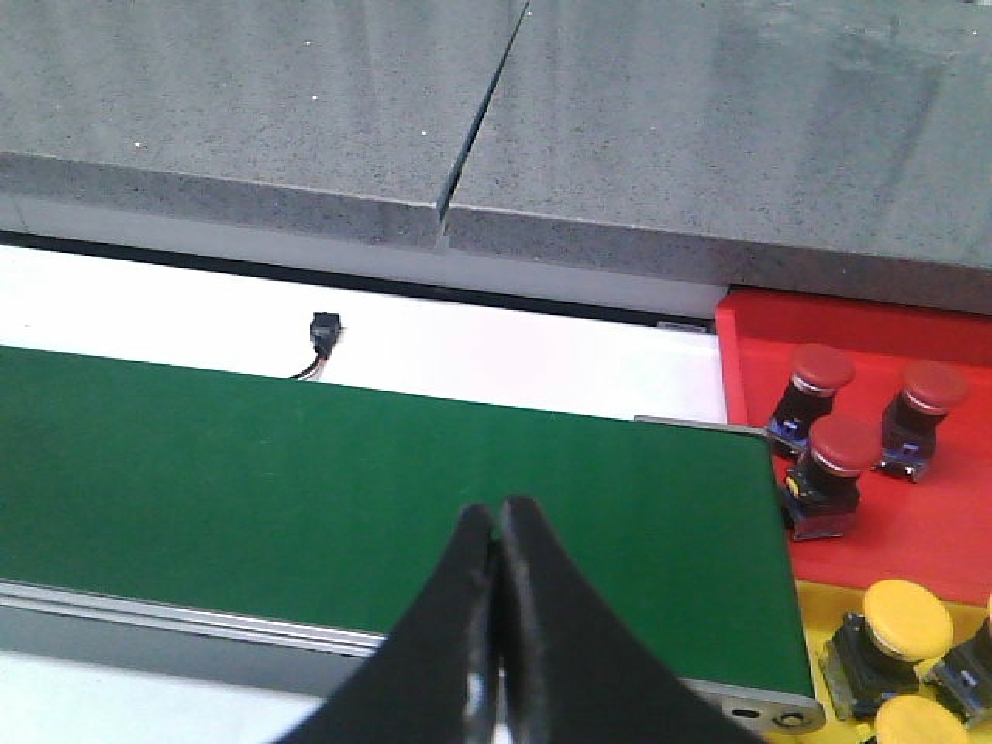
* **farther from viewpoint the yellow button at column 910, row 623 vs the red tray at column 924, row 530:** red tray
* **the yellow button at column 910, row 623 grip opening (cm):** 3.6
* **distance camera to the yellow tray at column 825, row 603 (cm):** 40.5
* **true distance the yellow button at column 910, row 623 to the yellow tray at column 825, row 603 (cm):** 7.0
